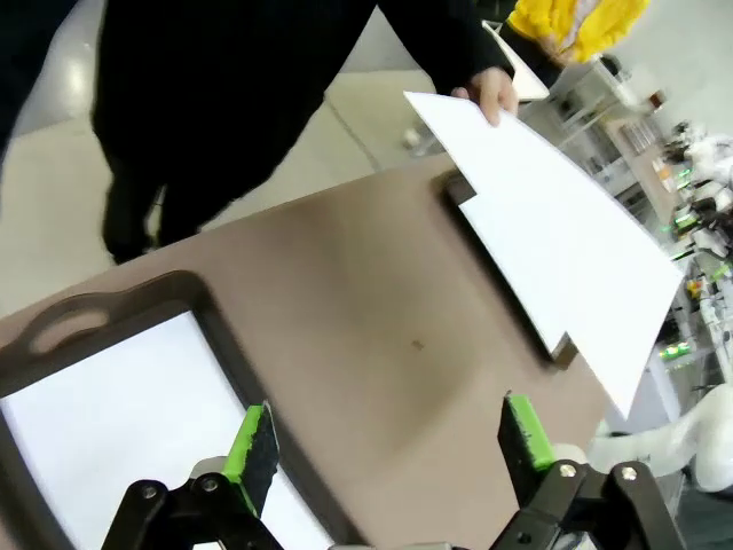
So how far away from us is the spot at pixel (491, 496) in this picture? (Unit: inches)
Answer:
18.9
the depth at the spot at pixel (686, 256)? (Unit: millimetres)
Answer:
1753
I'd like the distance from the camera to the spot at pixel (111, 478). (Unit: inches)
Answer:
10.9
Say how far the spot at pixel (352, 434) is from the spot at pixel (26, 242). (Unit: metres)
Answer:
1.315
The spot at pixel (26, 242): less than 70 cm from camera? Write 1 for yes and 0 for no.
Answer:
0
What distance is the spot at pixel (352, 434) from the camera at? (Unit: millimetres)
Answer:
418
